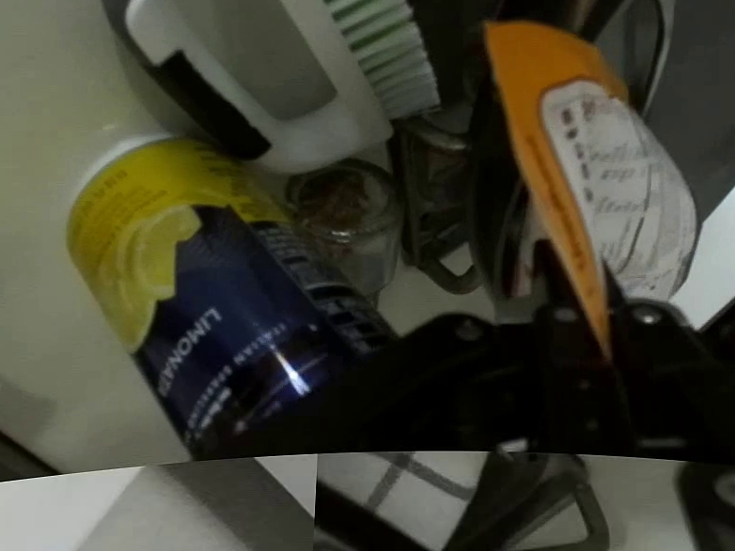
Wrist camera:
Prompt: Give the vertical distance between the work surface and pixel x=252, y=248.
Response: It's 0.054 m up.

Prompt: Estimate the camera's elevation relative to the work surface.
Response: The camera is at 0.164 m.

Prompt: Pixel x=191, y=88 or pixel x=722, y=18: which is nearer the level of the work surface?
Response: Pixel x=191, y=88 is lower.

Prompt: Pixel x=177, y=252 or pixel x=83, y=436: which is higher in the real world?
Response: It's pixel x=177, y=252.

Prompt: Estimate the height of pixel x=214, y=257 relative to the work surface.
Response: Its height is 0.052 m.

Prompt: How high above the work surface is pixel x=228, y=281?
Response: It's 0.061 m up.

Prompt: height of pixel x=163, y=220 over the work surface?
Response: Its height is 0.033 m.

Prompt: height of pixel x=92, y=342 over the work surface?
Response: Its height is 0.000 m.

